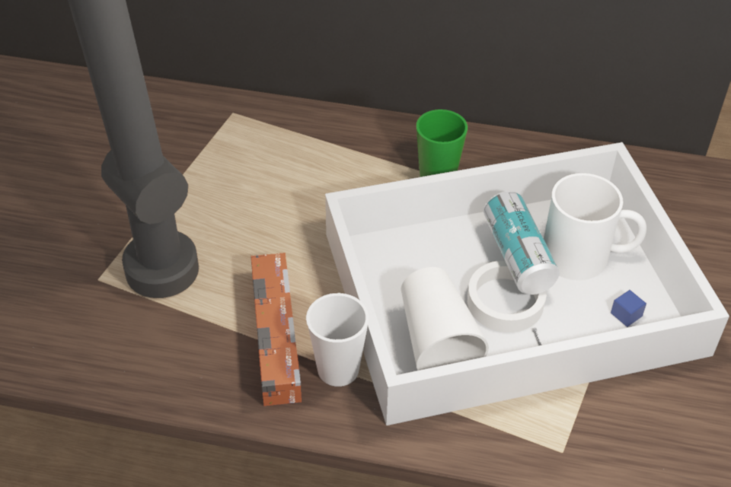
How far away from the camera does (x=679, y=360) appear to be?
4.155 feet

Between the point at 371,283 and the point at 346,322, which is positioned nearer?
the point at 346,322

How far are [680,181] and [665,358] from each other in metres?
0.323

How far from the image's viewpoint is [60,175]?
1.474 meters

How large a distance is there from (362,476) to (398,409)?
89.6 centimetres

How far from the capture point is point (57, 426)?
2117 millimetres

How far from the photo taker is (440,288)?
124.2cm

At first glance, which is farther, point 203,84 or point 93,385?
point 203,84

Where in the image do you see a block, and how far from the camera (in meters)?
[628, 307], 1.287 meters

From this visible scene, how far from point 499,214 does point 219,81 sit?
2.541 feet

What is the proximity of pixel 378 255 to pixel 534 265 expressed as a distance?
8.38 inches

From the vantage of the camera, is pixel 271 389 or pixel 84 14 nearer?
pixel 84 14

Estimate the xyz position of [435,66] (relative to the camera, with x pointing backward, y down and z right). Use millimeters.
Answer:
(-1803, -295, 118)

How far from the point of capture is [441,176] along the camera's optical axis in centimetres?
137.2

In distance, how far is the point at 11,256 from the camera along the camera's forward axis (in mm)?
1374

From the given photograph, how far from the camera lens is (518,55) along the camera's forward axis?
5.749ft

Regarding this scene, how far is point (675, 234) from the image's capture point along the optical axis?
1.308m

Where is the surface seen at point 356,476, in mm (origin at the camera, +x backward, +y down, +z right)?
(-2048, 443, -17)

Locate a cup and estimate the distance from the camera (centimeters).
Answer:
(337, 325), 124.0 centimeters
